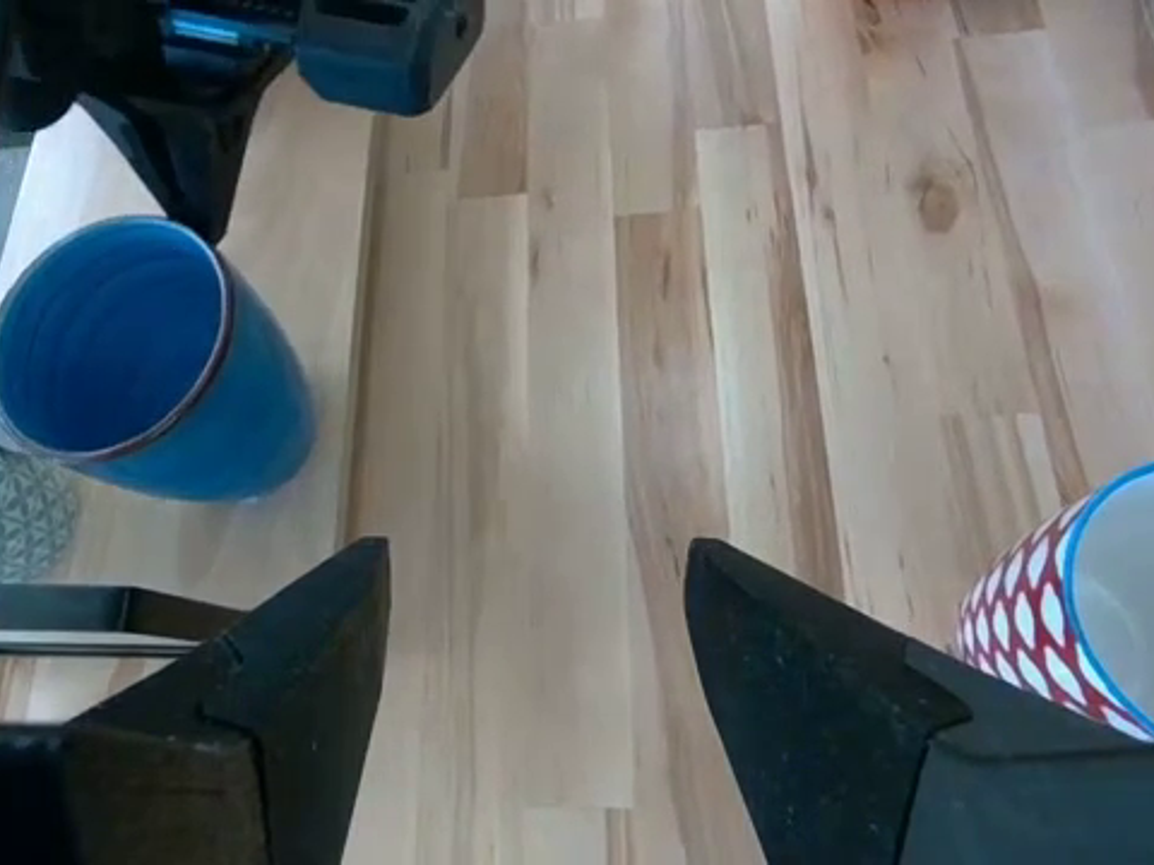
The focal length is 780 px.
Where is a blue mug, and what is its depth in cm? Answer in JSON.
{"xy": [145, 371], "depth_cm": 28.8}
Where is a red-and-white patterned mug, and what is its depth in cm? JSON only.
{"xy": [1102, 613], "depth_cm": 29.4}
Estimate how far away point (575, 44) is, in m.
0.445
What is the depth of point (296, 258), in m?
0.369
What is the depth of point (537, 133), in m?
0.427
